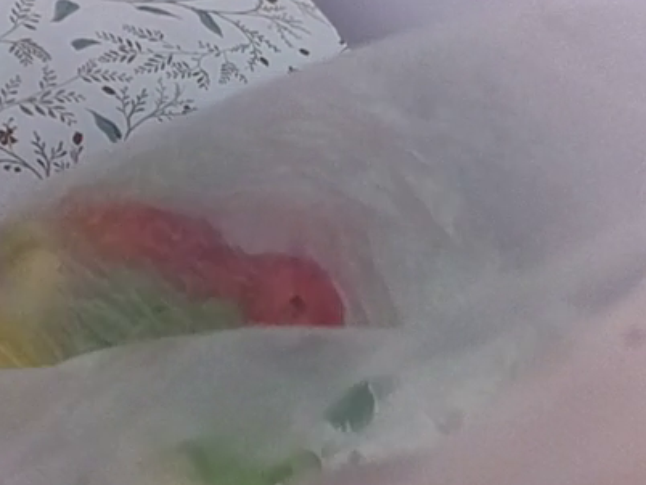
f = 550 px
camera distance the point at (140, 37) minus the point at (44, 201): 10.7 cm.
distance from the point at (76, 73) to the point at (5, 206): 12.0 cm.
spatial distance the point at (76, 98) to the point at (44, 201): 8.9 cm.
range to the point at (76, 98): 33.7 cm.
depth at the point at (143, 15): 40.8 cm.
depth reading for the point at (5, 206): 27.8 cm.
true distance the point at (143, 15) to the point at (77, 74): 9.6 cm.
